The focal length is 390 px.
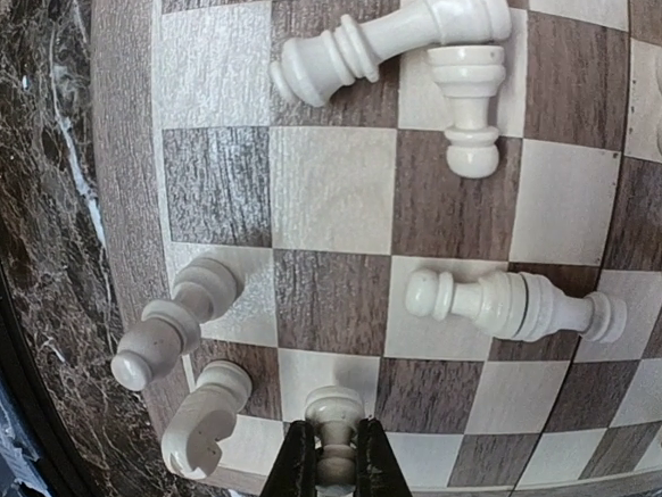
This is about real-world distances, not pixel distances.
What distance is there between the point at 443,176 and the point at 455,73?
0.03 meters

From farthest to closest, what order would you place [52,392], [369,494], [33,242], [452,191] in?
[52,392]
[33,242]
[452,191]
[369,494]

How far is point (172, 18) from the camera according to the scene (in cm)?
8.1

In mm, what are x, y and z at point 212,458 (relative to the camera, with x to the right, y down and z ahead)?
(-31, 55, 88)

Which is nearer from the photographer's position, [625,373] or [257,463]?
[625,373]

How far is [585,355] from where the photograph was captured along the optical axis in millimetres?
97

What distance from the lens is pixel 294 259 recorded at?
0.10 metres

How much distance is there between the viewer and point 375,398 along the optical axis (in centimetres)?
11.1

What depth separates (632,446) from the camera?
0.354ft

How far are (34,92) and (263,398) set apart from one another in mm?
147

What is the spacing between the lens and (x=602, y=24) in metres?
0.07

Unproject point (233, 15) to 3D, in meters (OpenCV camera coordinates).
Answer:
(-0.023, -0.055, 0.079)

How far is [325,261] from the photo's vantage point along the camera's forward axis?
0.10 meters

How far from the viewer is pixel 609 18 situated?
2.59 inches

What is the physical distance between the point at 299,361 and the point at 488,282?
0.189 feet

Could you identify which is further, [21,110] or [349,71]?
[21,110]

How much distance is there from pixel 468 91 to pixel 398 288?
51mm

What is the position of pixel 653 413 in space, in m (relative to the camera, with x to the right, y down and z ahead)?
(0.120, 0.062, 0.102)

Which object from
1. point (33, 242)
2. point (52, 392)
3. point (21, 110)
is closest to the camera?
point (21, 110)

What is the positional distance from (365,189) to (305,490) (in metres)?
0.07

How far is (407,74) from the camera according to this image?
0.08 m

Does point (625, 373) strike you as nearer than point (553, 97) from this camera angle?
No

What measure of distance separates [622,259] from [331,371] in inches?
3.50
